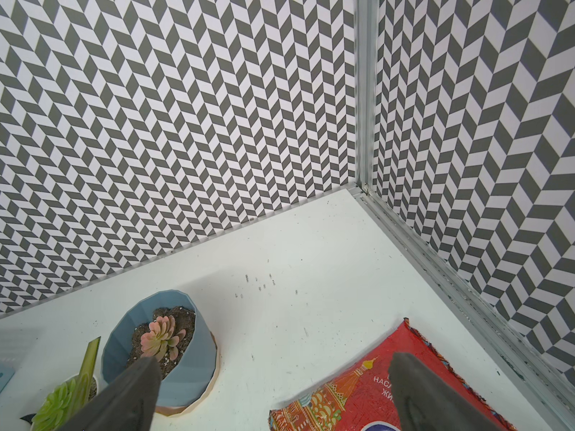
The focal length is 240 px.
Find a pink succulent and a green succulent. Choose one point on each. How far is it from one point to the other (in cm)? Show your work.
Pink succulent: at (159, 340), depth: about 32.1 cm
Green succulent: at (53, 410), depth: about 31.1 cm
Difference in the image plane: about 15.5 cm
Depth difference = 32.1 - 31.1 = 1.0 cm
Straight-line distance = sqrt(difference in the image plane^2 + depth difference^2) = sqrt(15.5^2 + 1.0^2) = 15.5 cm
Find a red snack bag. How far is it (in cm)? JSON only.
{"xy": [350, 404], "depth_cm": 28.8}
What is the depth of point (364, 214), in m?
0.56
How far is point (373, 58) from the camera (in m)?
0.49
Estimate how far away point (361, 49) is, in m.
0.50
